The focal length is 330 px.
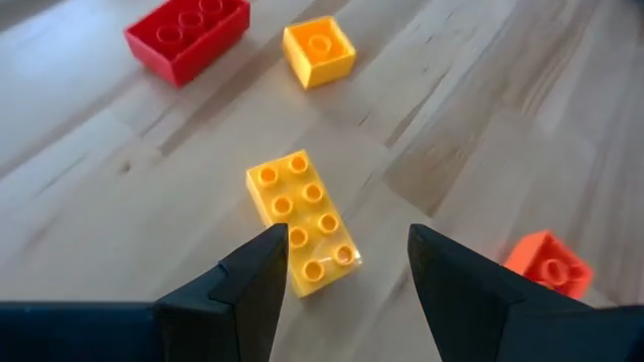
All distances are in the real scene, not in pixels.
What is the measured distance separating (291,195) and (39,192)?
0.118m

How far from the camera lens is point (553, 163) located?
0.740 ft

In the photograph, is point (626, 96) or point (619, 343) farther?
point (626, 96)

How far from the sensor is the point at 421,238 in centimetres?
9.5

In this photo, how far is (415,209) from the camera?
0.624ft

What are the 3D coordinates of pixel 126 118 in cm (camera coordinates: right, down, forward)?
(-10.7, -3.6, 17.4)

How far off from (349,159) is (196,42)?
0.344 ft

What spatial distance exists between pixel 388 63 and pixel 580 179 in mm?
156

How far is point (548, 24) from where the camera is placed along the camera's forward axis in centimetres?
28.6

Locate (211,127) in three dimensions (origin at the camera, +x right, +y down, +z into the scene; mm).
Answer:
(-63, -32, 182)

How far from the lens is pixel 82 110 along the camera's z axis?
170 millimetres

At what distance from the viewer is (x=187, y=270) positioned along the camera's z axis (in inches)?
6.03

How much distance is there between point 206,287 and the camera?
6.3 cm

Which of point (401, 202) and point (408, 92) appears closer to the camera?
point (401, 202)

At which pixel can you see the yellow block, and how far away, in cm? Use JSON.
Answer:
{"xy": [305, 221], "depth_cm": 15.3}

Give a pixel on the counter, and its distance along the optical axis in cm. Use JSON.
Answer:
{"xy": [120, 221], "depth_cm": 15.5}

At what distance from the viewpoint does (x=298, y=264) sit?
14.6cm

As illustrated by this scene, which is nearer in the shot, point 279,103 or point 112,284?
point 112,284

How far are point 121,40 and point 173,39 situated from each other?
39mm
